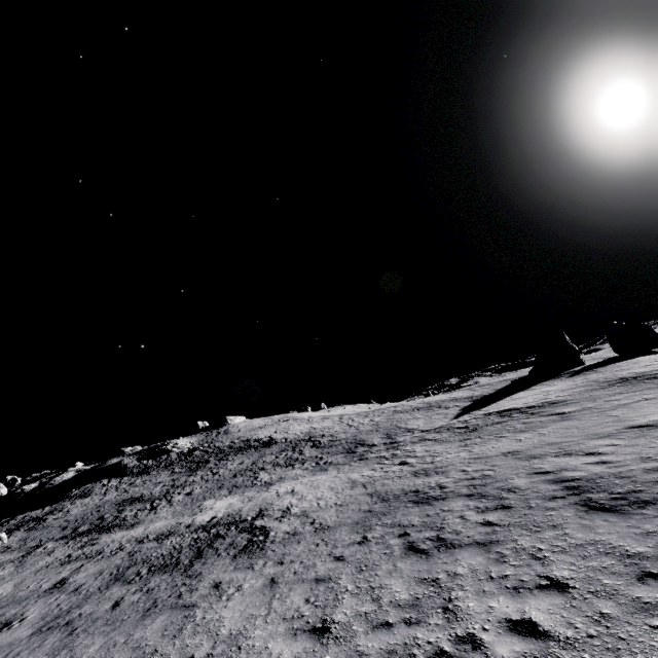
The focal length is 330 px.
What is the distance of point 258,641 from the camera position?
253 inches

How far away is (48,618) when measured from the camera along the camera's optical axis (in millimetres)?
12000

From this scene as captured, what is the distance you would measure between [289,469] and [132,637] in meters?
23.0

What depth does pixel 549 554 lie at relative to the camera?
6.14 metres

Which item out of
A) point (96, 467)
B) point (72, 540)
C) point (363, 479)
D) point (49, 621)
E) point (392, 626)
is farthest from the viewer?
point (96, 467)

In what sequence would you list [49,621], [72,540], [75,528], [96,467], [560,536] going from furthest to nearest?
1. [96,467]
2. [75,528]
3. [72,540]
4. [49,621]
5. [560,536]

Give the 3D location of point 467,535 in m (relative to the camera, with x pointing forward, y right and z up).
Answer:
(8.11, 3.41, -5.08)

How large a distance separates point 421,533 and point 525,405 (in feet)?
74.9

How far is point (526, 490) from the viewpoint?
9797mm

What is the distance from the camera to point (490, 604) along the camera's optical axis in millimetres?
5305

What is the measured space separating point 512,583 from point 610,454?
773 cm

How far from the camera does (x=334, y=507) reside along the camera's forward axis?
50.5 feet

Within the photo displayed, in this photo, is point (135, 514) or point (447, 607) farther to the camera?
point (135, 514)

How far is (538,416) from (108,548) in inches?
1126

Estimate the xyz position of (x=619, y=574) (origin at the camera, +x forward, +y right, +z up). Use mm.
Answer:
(5031, 4442, -3750)

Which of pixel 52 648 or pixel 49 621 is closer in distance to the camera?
pixel 52 648

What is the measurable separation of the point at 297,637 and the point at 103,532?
2906 cm

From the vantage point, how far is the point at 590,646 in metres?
3.96

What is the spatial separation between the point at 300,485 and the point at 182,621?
14314 millimetres

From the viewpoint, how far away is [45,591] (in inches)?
606

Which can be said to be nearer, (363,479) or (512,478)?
(512,478)

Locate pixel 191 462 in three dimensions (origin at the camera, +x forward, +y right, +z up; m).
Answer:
(48.94, -20.42, -19.80)

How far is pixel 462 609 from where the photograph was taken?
5406 millimetres
